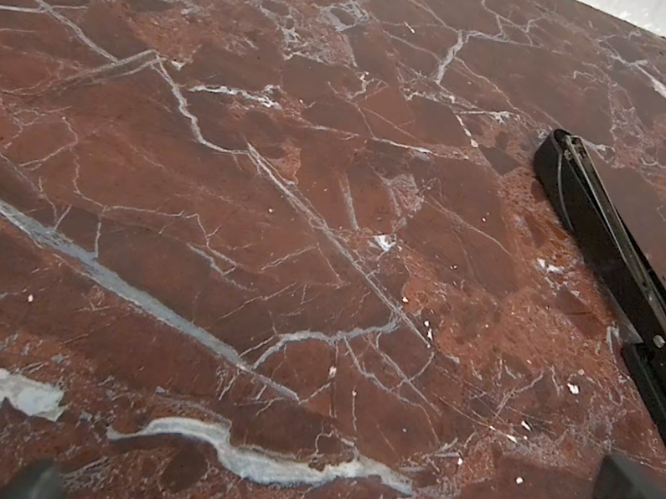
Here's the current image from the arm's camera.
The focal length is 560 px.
farthest of the spot at (152,409) and the long stapler at (614,259): the long stapler at (614,259)
farthest of the tabletop at (48,105) and the spot at (507,55): the spot at (507,55)
farthest of the spot at (441,8) and the spot at (465,370): the spot at (441,8)
farthest of the spot at (658,57) and the spot at (239,182): the spot at (658,57)
